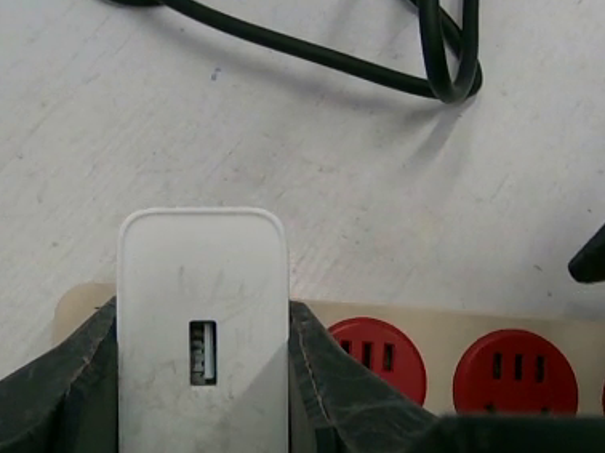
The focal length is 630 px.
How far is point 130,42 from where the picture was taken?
0.867 feet

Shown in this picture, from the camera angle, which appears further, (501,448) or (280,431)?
(280,431)

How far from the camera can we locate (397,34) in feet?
0.929

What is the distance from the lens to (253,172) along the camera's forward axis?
0.810 ft

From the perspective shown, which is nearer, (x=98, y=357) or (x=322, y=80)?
(x=98, y=357)

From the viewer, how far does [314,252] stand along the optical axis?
237 mm

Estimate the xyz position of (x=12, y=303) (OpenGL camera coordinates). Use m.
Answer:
(-0.103, -0.027, -0.213)

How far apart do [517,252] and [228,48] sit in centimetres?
14.3

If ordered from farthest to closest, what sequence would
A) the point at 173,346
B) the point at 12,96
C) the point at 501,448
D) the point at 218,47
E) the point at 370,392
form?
the point at 218,47, the point at 12,96, the point at 173,346, the point at 370,392, the point at 501,448

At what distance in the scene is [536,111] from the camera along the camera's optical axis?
0.903 feet

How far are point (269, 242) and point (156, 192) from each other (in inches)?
5.07

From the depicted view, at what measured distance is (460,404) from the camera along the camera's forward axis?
0.190 m

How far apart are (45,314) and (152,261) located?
11.8cm

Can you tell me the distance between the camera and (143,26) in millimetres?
268

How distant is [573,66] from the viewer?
28.7 cm

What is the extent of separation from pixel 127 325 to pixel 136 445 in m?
0.021

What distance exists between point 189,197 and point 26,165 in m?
0.065

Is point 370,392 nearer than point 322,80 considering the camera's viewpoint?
Yes

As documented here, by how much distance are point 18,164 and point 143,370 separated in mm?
157

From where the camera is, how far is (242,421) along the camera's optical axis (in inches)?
4.33

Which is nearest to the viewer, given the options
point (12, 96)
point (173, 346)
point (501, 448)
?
point (501, 448)

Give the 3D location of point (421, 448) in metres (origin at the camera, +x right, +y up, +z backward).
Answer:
(0.008, -0.015, -0.042)

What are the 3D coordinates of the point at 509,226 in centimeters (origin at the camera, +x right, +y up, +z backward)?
(7.9, 0.0, -25.1)
